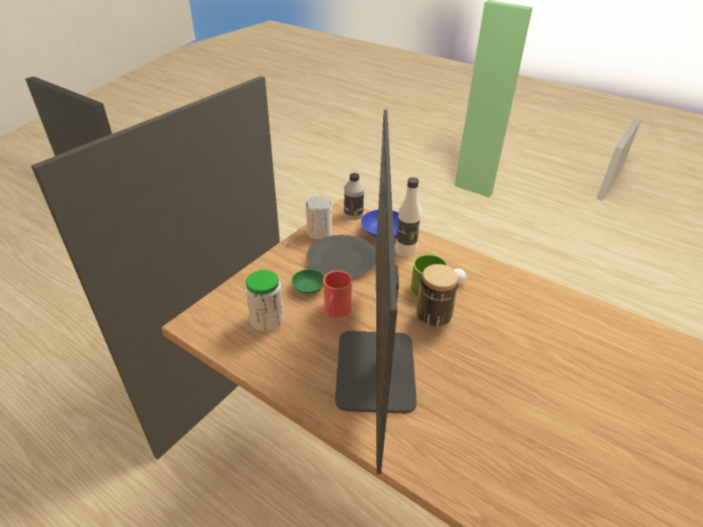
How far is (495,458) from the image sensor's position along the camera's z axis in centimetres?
96.9

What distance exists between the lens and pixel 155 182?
142.8 cm

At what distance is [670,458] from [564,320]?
1.243ft

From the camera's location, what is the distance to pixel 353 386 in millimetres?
1081

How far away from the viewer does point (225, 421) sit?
2.047 m

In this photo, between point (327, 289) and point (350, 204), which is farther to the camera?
point (350, 204)

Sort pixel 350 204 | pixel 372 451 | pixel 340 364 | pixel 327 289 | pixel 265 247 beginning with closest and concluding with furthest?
pixel 372 451
pixel 340 364
pixel 327 289
pixel 350 204
pixel 265 247

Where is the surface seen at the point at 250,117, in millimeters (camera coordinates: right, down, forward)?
(-323, -470, 1638)

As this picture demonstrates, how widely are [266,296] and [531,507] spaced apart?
0.666 m

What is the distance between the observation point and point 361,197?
154.8 centimetres

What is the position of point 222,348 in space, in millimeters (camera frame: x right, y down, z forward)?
(-296, 195, 1172)

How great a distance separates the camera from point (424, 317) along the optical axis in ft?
4.017

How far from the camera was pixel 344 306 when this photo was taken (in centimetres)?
124.0

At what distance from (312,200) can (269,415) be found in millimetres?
1026

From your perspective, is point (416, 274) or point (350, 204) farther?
point (350, 204)

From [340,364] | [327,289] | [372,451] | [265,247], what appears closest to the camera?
[372,451]

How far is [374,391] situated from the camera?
107.3 centimetres

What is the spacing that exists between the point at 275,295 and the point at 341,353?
0.652ft

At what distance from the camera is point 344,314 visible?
1.256 m

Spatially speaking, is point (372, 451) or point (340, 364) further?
point (340, 364)

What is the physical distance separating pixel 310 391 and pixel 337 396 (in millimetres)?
61

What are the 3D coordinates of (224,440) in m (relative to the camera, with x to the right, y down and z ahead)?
(-0.493, 0.688, 1.980)

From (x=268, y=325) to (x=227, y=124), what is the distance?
0.707m
